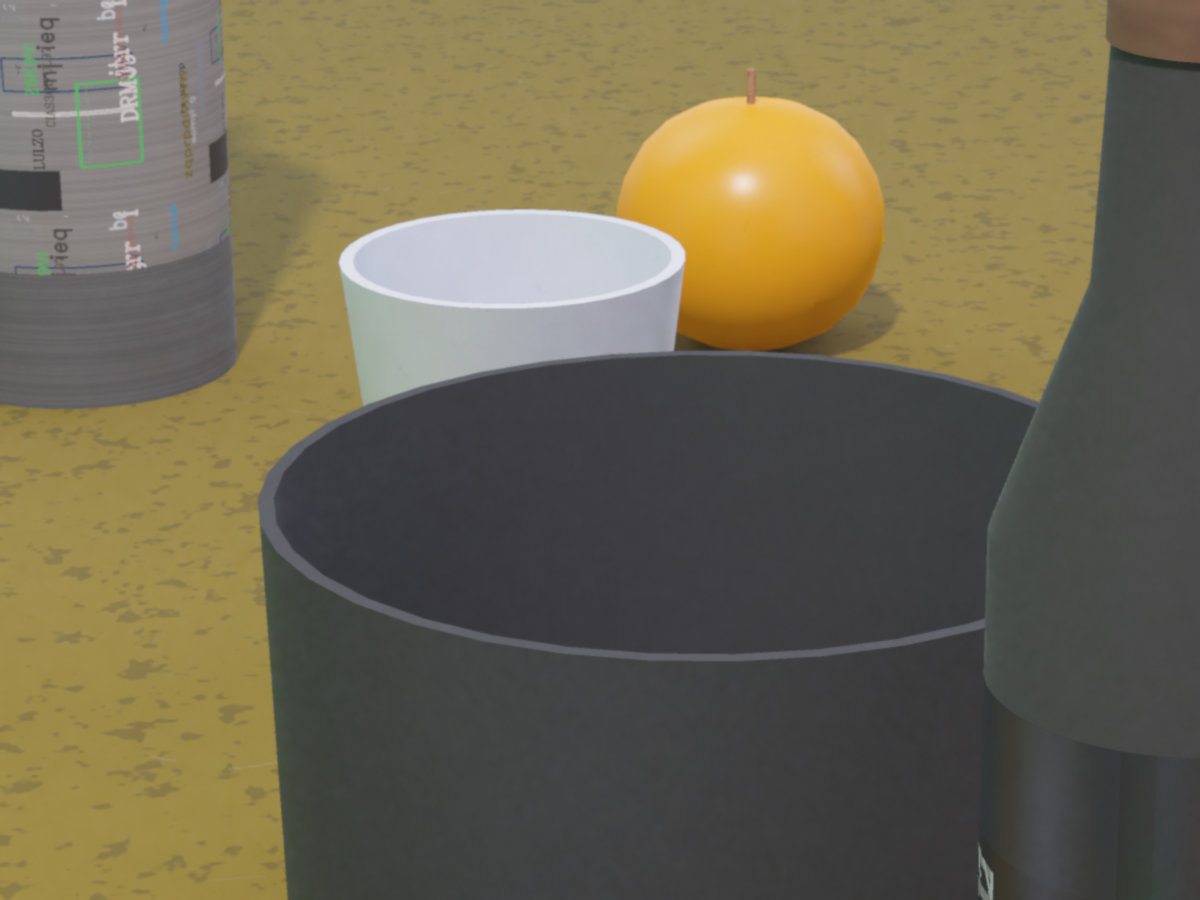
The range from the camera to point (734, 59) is 56.2 inches.
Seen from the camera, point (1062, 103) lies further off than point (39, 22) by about 14.2 inches.
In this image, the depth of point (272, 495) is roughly 27.1 inches.
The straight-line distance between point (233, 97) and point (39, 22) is 15.1 inches.
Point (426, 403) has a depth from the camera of 29.4 inches.
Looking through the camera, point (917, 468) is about 29.9 inches away.
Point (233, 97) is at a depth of 54.3 inches.
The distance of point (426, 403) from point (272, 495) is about 2.6 inches.
